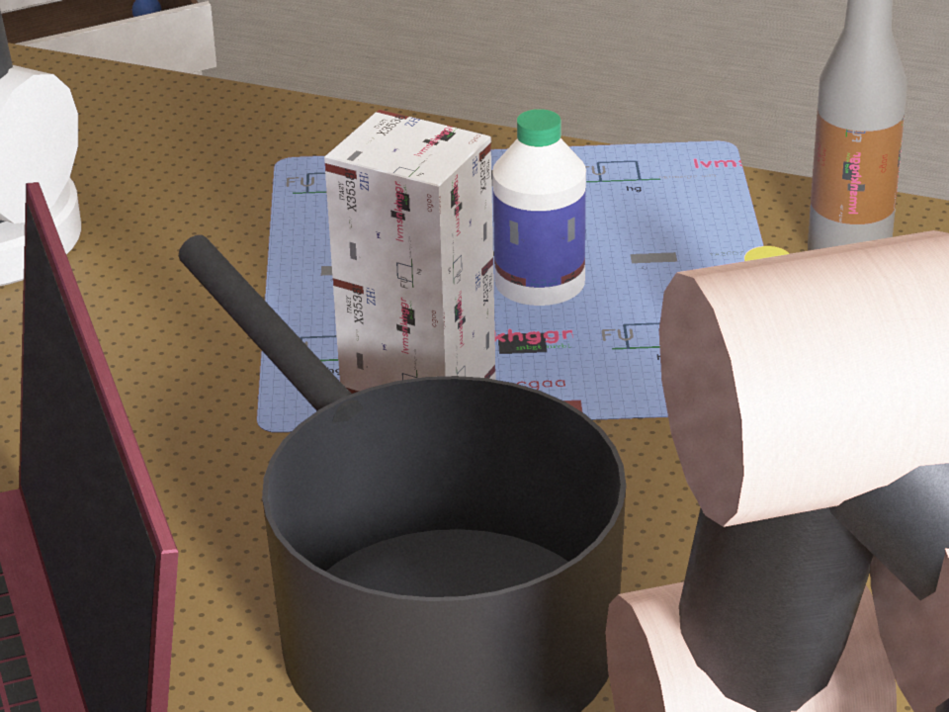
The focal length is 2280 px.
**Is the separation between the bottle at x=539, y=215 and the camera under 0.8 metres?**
No

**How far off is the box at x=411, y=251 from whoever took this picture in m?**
About 1.38 metres

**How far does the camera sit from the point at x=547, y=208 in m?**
About 1.55 metres

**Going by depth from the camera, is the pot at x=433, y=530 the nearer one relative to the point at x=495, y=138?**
Yes

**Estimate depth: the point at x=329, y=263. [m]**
About 1.65 metres

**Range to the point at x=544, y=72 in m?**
About 3.45 metres

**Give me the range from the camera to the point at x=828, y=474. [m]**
About 0.86 metres

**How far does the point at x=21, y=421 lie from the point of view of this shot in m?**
About 1.39 metres

